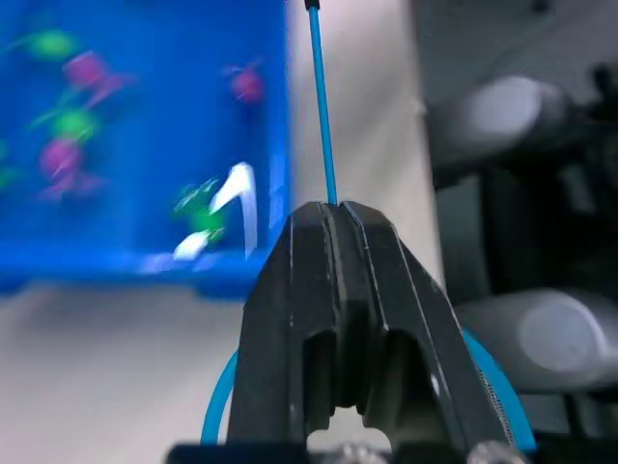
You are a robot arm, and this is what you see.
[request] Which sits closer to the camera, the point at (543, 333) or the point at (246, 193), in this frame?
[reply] point at (246, 193)
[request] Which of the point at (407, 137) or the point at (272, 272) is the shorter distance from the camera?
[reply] point at (272, 272)
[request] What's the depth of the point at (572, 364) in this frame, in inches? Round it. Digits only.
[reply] 13
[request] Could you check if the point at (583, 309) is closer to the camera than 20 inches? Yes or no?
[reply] Yes.
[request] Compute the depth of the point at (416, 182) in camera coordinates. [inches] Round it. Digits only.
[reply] 12
